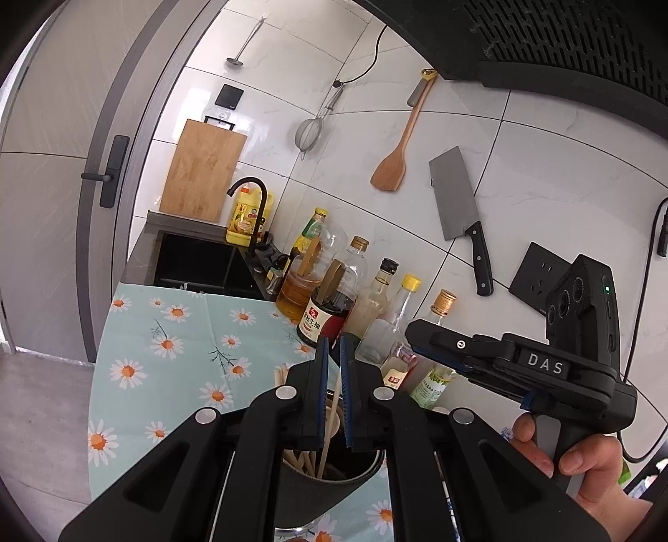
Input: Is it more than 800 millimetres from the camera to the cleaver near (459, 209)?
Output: No.
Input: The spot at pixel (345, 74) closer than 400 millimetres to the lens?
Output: No.
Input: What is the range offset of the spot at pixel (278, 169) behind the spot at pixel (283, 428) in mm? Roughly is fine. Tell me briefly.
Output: Looks like 912 millimetres.
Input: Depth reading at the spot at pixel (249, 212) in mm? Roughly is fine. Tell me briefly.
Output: Estimated at 936 millimetres.
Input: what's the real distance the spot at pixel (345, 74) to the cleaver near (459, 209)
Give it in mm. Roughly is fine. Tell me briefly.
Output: Around 844 millimetres, point to point.
